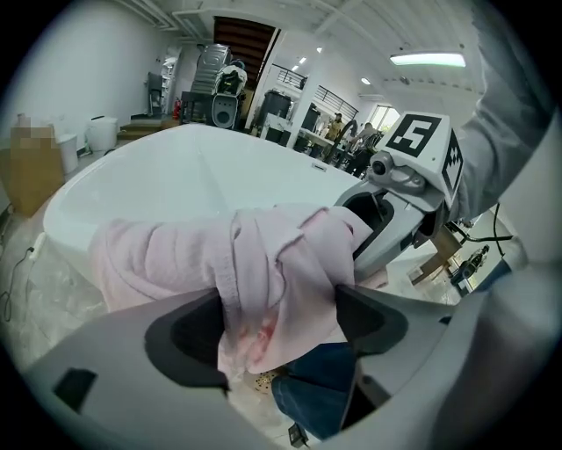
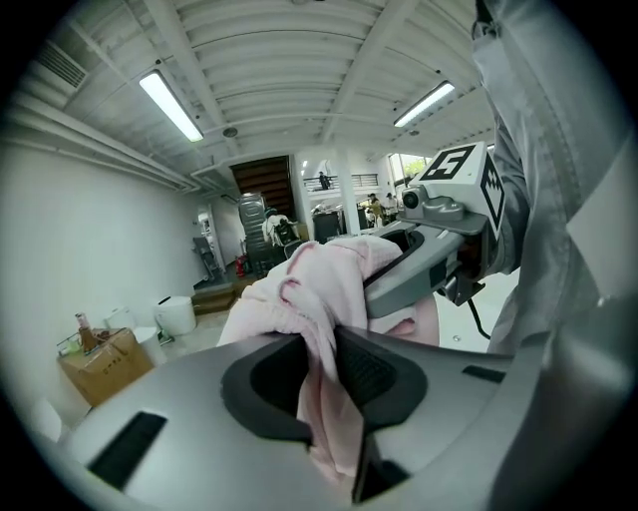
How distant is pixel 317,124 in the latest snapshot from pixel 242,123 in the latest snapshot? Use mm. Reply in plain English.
The estimated distance from pixel 317,124 in the latest snapshot to pixel 242,123 in the latest snapshot is 1318 mm.
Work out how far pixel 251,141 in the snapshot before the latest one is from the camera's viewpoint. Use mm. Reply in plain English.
The camera is separated from pixel 251,141 in the snapshot before the latest one by 594 mm.
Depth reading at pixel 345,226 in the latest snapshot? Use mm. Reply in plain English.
The camera's distance to pixel 345,226 in the latest snapshot comes out to 3405 mm.
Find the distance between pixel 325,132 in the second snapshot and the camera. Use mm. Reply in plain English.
Judging by eye, pixel 325,132 in the second snapshot is 2262 mm from the camera.
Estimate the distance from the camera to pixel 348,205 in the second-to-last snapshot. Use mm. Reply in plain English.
The distance between the lens and pixel 348,205 in the second-to-last snapshot is 164 mm.
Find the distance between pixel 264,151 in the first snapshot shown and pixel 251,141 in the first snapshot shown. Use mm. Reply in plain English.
Taking depth into account, pixel 264,151 in the first snapshot shown and pixel 251,141 in the first snapshot shown are 86 mm apart.
